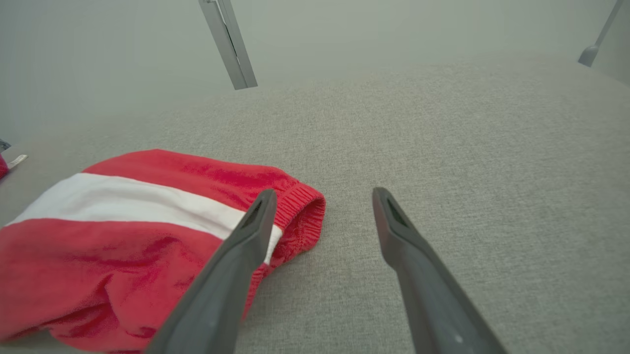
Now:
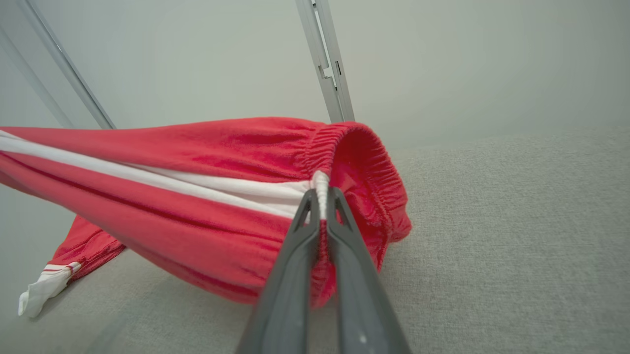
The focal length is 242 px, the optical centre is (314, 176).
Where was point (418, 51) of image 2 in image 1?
out of view
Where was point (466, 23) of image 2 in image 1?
out of view
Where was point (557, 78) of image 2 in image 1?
[427, 21]
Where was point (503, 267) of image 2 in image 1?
[340, 166]
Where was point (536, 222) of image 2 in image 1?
[373, 130]
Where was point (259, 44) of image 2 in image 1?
out of view
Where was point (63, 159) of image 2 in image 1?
out of view
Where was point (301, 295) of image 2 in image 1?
on the gripper
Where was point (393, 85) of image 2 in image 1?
[284, 17]
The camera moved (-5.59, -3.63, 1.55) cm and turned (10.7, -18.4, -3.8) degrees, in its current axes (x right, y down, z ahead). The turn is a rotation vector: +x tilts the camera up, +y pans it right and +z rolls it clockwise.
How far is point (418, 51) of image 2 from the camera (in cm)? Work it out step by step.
Same point in image 1: out of view, so can't triangulate
Estimated depth ≈ 56.8 cm
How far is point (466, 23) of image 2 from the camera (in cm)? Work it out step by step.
Same point in image 1: out of view, so can't triangulate
Estimated depth ≈ 51.2 cm
